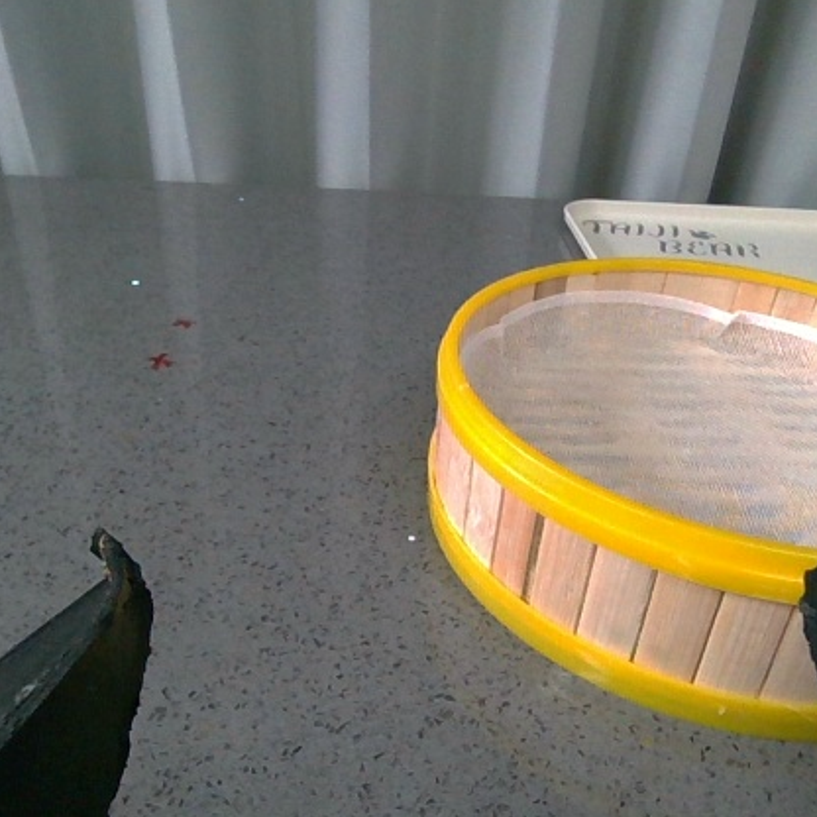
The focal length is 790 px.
[INFO] lateral correction for the basket at (664, 603): right: 6.4cm
[INFO] the basket at (664, 603) distance from viewpoint: 21.6cm
[INFO] Wrist-cam up/down from the tool axis toward the basket at (664, 603): down
